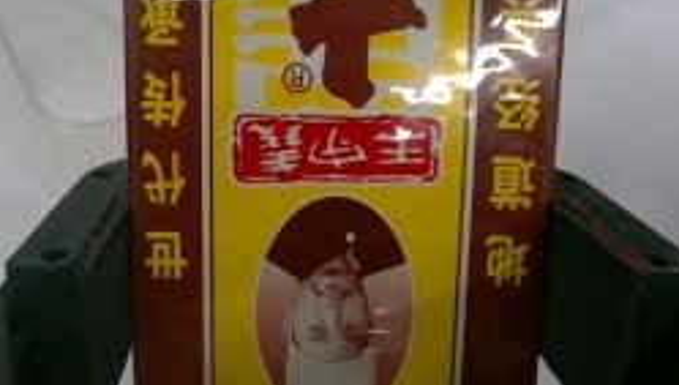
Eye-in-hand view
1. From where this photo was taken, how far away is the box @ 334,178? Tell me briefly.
Roughly 8 cm from the viewpoint.
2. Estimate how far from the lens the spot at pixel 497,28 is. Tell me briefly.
Estimated at 8 cm.
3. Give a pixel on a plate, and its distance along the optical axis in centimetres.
No plate in view, so I can't say.
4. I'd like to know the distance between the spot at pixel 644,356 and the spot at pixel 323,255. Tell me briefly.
Roughly 4 cm.
